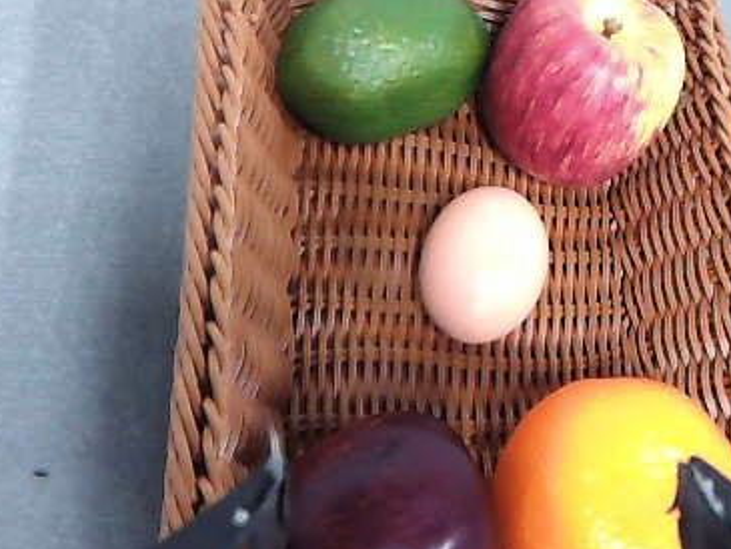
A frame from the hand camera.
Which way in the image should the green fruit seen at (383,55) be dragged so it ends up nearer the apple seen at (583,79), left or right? Right
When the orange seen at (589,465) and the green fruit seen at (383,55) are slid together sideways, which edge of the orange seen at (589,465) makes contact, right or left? Left
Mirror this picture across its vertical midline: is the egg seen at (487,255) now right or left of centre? Left
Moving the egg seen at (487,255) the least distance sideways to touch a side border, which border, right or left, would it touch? Right
